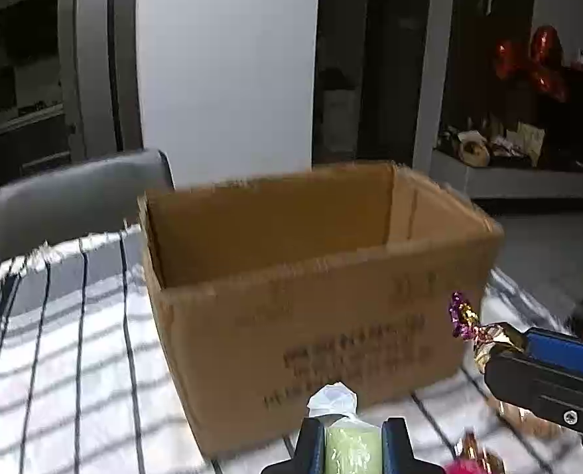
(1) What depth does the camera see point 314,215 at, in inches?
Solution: 15
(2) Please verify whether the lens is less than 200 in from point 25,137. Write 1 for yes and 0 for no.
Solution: 1
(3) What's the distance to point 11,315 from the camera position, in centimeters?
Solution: 45
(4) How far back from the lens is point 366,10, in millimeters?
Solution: 3181
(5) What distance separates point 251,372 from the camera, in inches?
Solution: 9
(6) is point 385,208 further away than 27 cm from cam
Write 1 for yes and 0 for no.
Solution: 1
